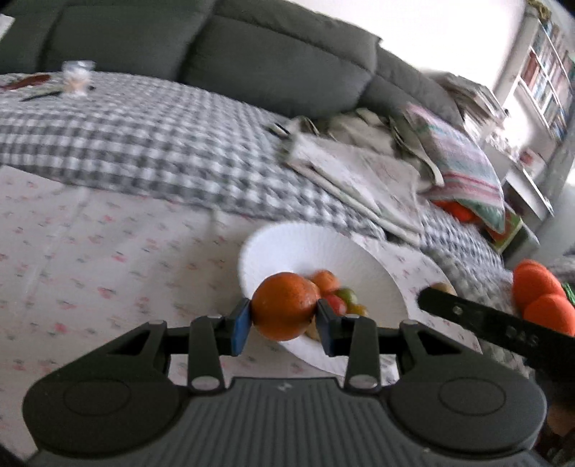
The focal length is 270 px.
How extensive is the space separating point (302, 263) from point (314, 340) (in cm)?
10.7

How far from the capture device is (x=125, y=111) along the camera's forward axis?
36.3cm

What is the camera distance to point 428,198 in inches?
24.47

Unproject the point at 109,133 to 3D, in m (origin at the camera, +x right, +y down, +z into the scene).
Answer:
(-0.257, -0.158, 0.310)

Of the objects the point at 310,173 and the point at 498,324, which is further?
the point at 310,173

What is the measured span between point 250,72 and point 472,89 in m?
0.955

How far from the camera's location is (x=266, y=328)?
0.132 metres

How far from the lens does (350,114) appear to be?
2.537 ft

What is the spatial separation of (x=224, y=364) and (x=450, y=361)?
0.201 metres

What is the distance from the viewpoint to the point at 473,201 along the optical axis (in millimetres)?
572

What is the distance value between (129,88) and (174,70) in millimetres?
223

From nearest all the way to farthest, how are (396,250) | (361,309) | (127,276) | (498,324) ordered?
(498,324)
(127,276)
(361,309)
(396,250)

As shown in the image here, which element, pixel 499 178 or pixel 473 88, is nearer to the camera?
pixel 473 88

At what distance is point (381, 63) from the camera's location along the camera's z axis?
0.795 metres

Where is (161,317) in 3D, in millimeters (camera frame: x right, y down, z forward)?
(-114, 71, 225)

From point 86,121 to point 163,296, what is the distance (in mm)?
308

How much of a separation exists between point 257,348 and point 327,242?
177 millimetres

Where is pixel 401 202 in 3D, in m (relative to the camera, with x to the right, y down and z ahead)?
(0.253, -0.084, 0.533)

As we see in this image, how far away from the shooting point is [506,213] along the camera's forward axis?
66.0cm

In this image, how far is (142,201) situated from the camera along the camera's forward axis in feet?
1.056

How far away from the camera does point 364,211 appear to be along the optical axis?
460 millimetres

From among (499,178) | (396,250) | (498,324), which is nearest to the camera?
(498,324)

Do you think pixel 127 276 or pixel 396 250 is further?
pixel 396 250
